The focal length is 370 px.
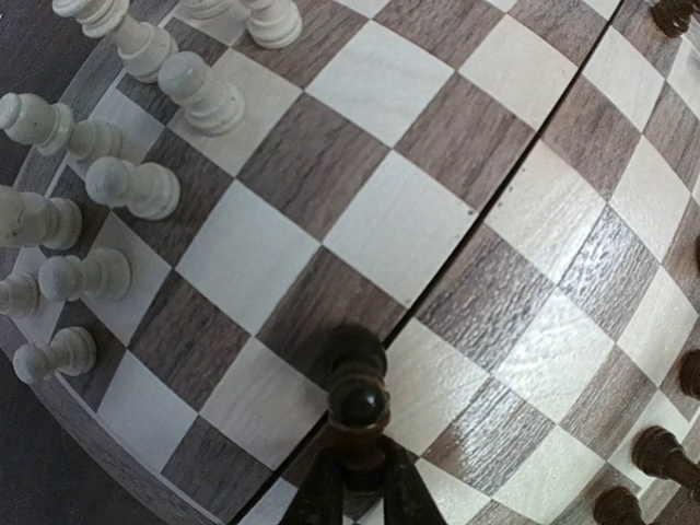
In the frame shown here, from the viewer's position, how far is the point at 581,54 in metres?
0.089

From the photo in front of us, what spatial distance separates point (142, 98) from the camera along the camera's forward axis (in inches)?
3.68

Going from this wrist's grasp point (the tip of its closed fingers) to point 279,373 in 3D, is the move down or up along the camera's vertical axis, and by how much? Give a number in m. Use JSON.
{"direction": "up", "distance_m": 0.026}

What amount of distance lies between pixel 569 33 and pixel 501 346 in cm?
10.2

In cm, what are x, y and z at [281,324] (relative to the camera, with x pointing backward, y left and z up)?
(-9.4, 2.0, -1.3)

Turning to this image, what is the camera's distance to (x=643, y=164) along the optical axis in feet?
0.296

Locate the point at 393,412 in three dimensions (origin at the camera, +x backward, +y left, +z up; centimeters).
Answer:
(-9.4, -0.9, -3.8)

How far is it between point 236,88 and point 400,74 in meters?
0.045

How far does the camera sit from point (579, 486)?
0.311 feet

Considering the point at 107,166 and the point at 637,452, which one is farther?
the point at 637,452

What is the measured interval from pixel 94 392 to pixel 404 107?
0.130 m

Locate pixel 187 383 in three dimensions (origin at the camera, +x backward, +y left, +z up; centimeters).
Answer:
(-9.5, 5.0, -3.2)

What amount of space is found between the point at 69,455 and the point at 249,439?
0.394 feet

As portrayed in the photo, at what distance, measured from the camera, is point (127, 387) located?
3.77 inches

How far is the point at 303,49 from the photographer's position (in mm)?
92

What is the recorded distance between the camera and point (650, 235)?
0.091 metres

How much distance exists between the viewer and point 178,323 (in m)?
0.095

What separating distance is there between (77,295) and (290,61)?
0.087 m

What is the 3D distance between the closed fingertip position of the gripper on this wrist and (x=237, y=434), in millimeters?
37

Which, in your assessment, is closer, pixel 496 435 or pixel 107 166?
pixel 107 166

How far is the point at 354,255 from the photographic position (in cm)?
9.3

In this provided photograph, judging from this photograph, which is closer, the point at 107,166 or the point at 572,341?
the point at 107,166

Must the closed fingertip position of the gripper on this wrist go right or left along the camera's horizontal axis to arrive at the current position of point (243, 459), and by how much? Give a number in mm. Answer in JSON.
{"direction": "left", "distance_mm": 36}

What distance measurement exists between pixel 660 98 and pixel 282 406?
0.159 meters

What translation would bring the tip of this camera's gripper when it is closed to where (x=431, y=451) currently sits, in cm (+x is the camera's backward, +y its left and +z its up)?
(-0.1, -1.9, 0.3)
